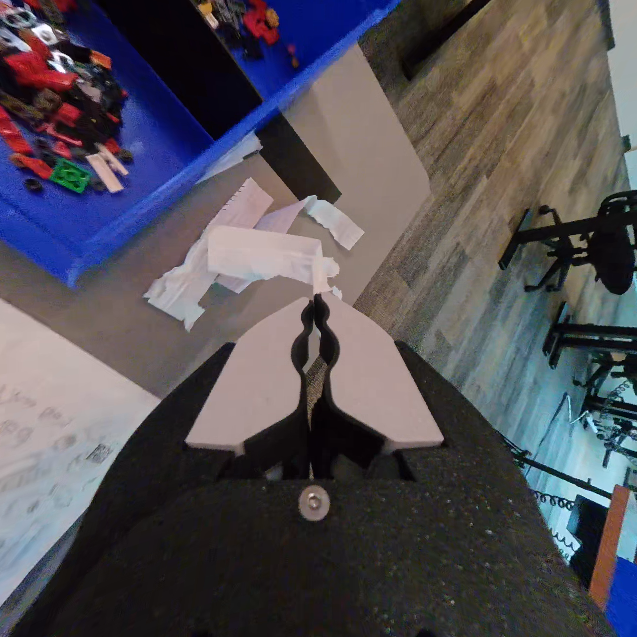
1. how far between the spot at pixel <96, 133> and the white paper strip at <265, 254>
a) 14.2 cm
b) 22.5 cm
a
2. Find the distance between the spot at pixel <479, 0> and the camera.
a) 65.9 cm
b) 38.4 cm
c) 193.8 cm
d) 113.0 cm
d
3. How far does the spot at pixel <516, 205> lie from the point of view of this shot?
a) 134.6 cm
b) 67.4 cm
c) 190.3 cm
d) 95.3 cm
c
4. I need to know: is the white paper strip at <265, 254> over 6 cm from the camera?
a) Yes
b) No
a
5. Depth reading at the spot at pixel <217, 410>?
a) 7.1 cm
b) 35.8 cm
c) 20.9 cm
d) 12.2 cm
a
